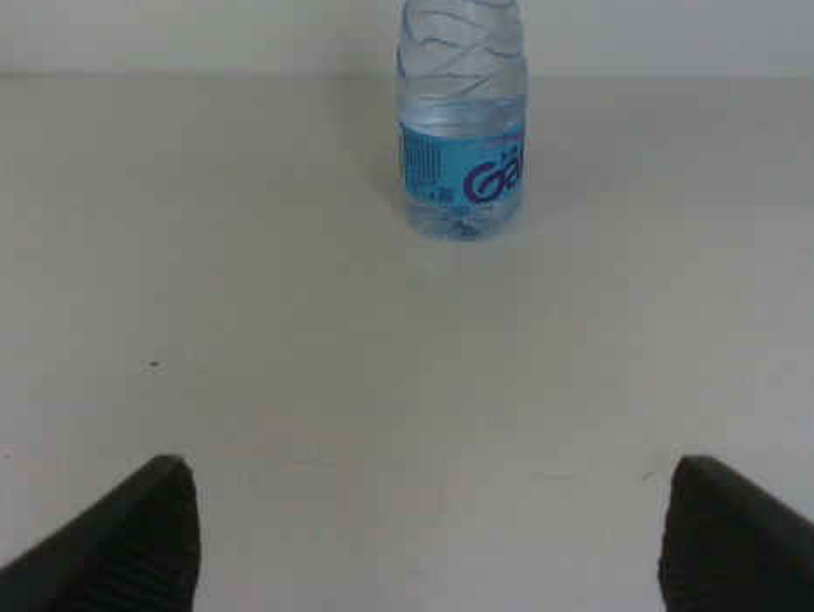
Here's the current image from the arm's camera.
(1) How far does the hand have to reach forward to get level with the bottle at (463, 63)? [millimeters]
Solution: 292
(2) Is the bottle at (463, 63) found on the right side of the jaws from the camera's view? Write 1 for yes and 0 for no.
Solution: 1
